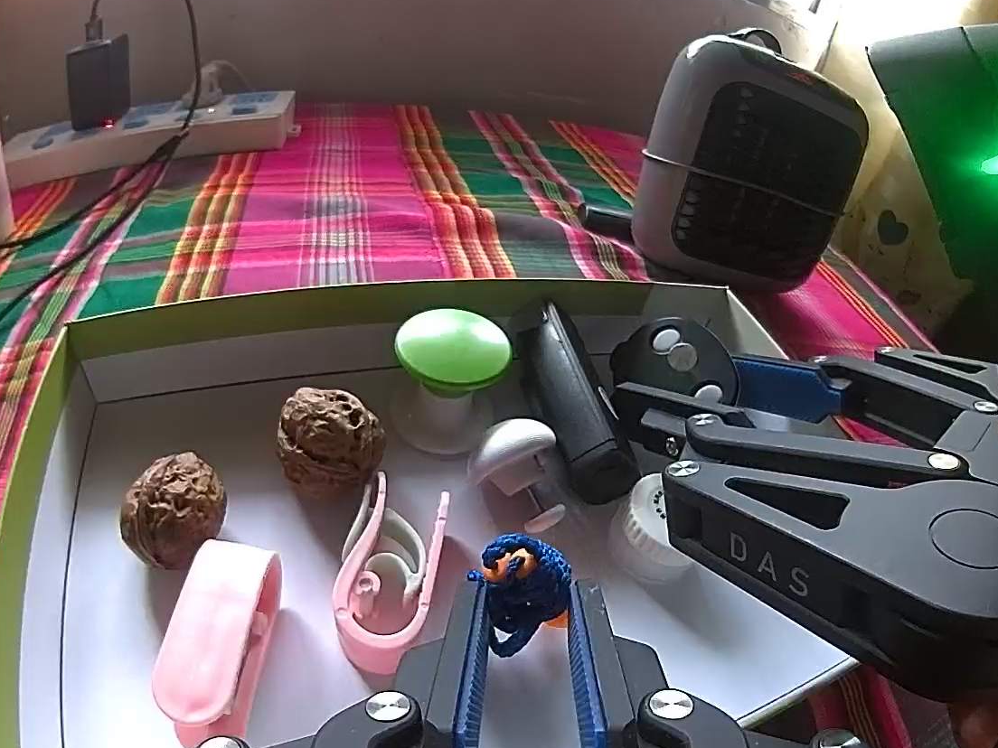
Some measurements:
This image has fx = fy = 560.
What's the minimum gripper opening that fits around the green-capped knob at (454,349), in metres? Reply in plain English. The green-capped knob at (454,349) has a width of 0.032m.
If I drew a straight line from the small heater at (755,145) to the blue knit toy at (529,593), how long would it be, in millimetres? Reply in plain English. From the small heater at (755,145) to the blue knit toy at (529,593) it is 232mm.
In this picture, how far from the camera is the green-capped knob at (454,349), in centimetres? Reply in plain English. The range from the camera to the green-capped knob at (454,349) is 15.1cm.
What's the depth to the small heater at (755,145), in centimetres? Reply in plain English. Relative to the camera, the small heater at (755,145) sits at a depth of 21.9cm.
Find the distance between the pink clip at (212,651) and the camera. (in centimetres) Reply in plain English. In camera coordinates, the pink clip at (212,651) has a depth of 9.0cm.
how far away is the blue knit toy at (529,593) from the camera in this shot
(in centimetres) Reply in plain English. From where the picture was taken, the blue knit toy at (529,593) is about 11.4cm away.
